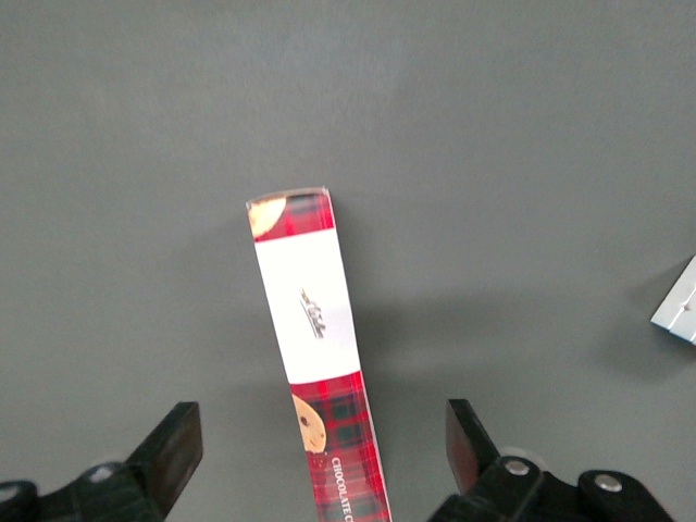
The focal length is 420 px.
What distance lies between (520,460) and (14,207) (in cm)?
33.4

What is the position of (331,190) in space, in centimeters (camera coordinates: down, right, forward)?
(-5.1, -1.3, 28.5)

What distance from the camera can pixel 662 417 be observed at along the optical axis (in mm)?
322

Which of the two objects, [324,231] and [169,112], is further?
[169,112]

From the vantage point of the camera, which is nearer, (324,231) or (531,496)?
(531,496)

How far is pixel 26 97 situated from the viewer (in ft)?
0.883

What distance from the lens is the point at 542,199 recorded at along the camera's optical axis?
0.289 metres

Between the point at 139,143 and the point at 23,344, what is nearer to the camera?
the point at 139,143

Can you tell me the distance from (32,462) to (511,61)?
17.63 inches

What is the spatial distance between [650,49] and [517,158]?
10.7 centimetres

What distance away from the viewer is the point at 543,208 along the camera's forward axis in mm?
290

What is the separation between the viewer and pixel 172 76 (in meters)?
0.268

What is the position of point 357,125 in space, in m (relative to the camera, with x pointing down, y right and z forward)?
(-0.093, 0.004, 0.277)

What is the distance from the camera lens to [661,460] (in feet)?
1.081

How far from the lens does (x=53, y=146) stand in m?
0.275

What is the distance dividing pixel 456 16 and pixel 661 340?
0.273m

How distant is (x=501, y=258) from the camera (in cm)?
29.6

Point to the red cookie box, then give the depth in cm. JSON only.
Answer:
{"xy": [320, 360], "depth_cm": 22.0}
